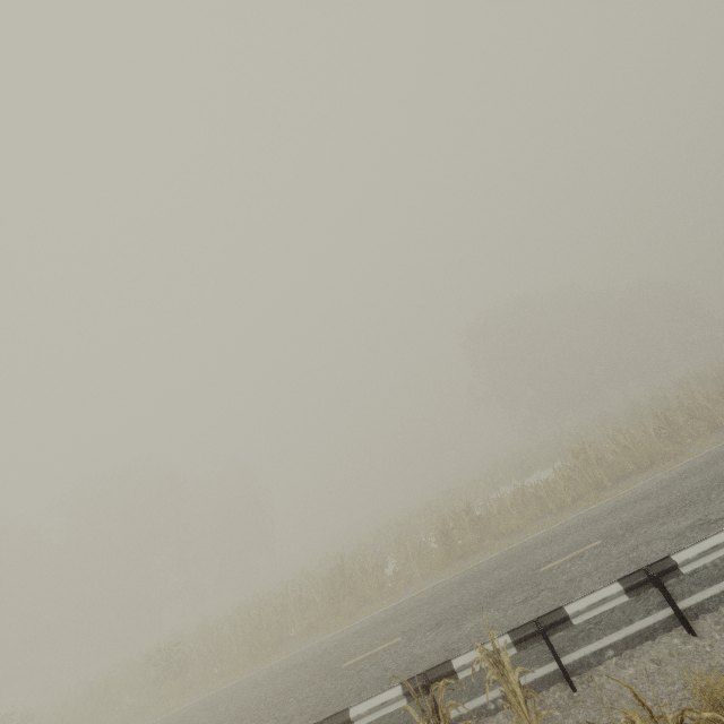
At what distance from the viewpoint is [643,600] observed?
650 centimetres

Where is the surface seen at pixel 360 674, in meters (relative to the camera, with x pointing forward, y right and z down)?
(8.78, -0.04, 7.59)

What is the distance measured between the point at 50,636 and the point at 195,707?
30.2m

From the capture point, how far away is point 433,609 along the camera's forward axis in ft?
34.4

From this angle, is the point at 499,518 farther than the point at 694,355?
No

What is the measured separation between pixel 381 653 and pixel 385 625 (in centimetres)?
197

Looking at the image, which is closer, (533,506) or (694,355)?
(533,506)

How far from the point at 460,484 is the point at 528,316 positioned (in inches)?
851

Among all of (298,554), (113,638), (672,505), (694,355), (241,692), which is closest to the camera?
(672,505)

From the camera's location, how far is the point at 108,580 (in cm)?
3456

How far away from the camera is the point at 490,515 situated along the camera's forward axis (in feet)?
55.1

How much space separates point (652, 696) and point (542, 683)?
5.23ft

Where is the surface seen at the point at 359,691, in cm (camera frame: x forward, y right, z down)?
(807, -6, 735)

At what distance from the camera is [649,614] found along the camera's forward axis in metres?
6.10

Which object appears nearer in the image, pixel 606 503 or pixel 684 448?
pixel 606 503

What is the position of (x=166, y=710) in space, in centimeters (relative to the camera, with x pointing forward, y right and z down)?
(1446, -780, 1394)

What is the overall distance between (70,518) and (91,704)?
87.7ft

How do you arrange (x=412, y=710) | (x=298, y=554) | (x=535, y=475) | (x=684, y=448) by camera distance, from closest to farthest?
(x=412, y=710), (x=684, y=448), (x=535, y=475), (x=298, y=554)

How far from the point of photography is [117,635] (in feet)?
113
